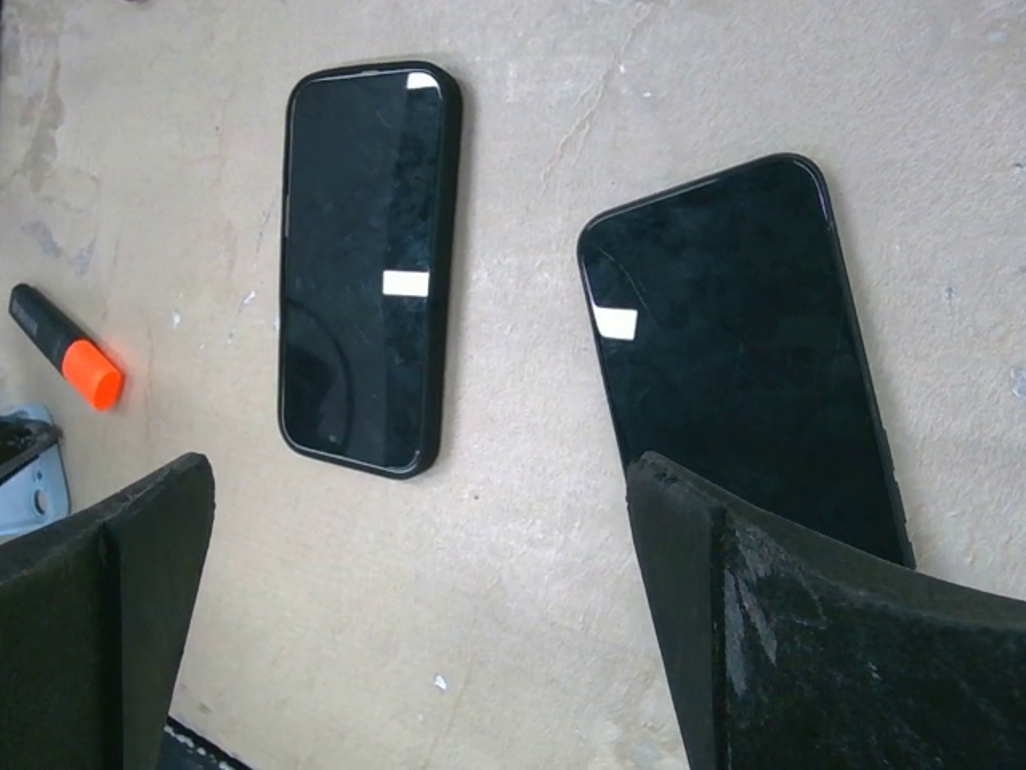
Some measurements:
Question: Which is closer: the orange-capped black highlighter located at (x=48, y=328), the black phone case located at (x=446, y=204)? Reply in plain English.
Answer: The nearer one is the black phone case.

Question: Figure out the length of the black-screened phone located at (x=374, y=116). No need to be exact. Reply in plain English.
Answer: Estimated 15 cm.

